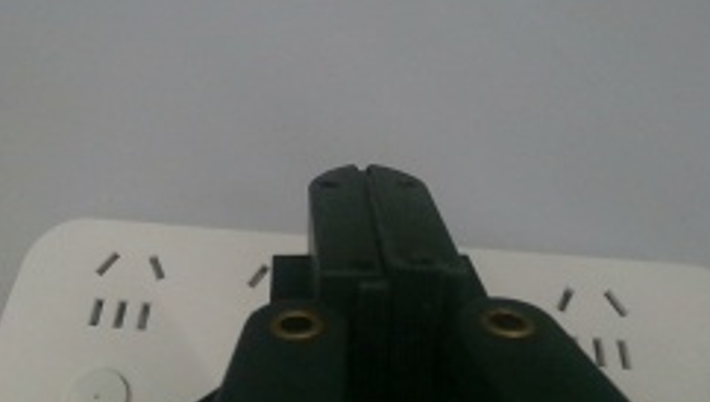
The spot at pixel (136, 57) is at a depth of 25 centimeters.
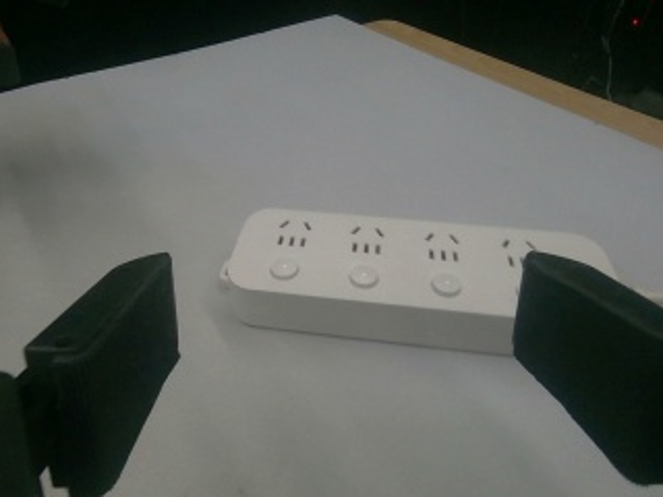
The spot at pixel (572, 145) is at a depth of 40 centimeters.
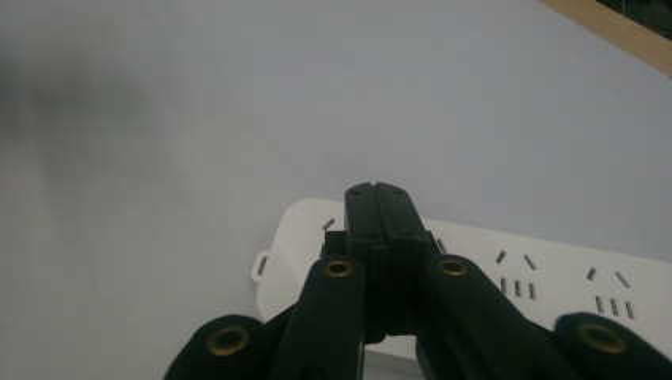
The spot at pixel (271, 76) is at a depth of 28 centimeters.
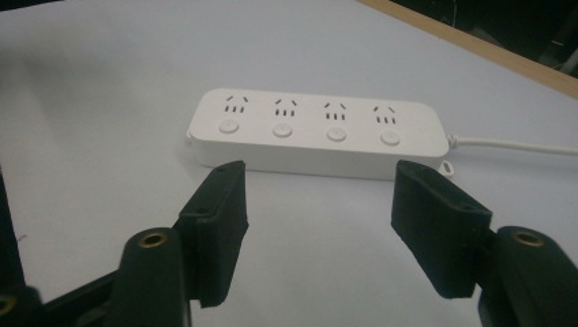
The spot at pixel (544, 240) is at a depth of 7 centimeters.
